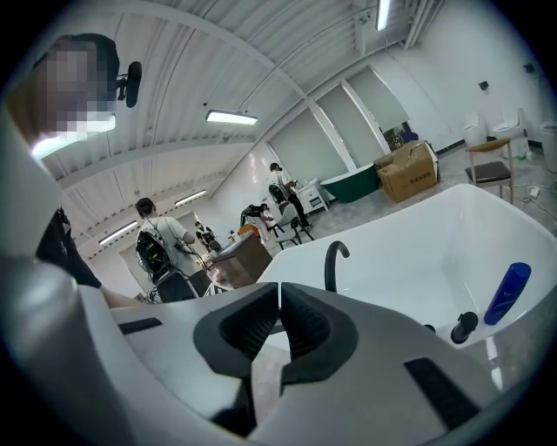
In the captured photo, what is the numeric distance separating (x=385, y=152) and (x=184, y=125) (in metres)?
4.262

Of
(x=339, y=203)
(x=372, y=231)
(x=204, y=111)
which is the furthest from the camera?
(x=339, y=203)

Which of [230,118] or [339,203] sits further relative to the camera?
[339,203]

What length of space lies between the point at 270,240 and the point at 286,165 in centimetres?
235.0

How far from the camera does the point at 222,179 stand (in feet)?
15.688

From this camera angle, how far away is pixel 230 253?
1583 mm

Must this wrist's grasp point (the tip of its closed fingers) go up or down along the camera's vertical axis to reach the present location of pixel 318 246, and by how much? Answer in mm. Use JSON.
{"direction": "down", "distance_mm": 170}

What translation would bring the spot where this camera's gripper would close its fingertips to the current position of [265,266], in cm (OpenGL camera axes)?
(-17.3, -69.0, -177.7)

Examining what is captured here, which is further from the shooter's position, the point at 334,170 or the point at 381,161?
the point at 334,170

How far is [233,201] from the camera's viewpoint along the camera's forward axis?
17.239ft

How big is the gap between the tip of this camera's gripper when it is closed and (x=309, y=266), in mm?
862

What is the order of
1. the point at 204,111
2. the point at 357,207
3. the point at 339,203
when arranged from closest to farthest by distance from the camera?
the point at 204,111, the point at 357,207, the point at 339,203

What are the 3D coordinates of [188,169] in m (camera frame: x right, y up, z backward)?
(-2.485, 1.325, -3.126)

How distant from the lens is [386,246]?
2.223 feet

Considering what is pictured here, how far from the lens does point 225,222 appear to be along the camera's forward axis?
5.514m

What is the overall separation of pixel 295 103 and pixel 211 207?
510.2 cm

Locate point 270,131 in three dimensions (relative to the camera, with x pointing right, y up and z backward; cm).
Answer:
(-23.0, 254.6, -353.0)

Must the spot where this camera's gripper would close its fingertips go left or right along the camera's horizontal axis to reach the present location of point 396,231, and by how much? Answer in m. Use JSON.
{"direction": "right", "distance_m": 0.716}

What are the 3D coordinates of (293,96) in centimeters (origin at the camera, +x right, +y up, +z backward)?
(39.3, 301.5, -258.3)

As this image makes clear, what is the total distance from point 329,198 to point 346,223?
1.600 m

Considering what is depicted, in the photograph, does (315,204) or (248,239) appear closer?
(248,239)

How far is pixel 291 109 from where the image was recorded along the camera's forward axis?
9.807ft

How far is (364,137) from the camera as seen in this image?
2.589 m

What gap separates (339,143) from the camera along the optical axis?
9.494 feet

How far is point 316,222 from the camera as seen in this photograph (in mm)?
3013

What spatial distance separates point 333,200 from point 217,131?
346.2 cm

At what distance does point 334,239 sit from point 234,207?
503.1 centimetres
